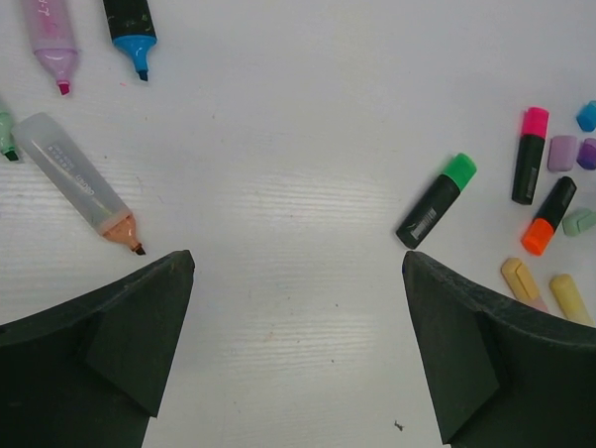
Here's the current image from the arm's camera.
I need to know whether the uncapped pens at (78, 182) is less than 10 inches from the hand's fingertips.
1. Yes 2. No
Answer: 1. Yes
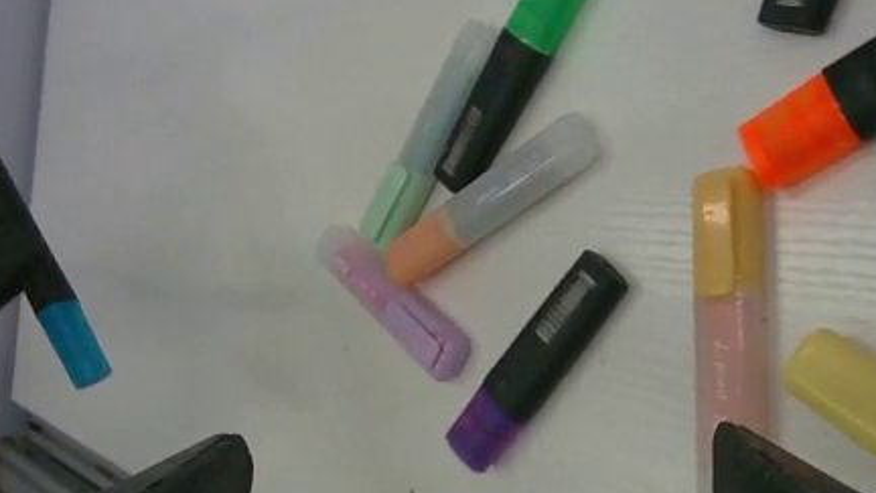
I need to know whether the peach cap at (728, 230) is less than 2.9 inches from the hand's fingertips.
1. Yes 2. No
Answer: 2. No
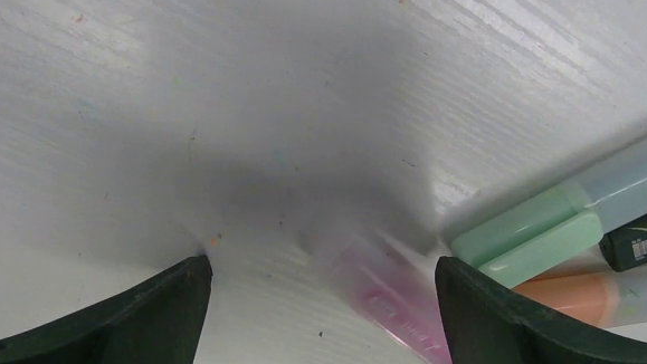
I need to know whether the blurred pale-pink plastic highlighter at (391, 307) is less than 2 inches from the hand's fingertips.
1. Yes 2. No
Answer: 1. Yes
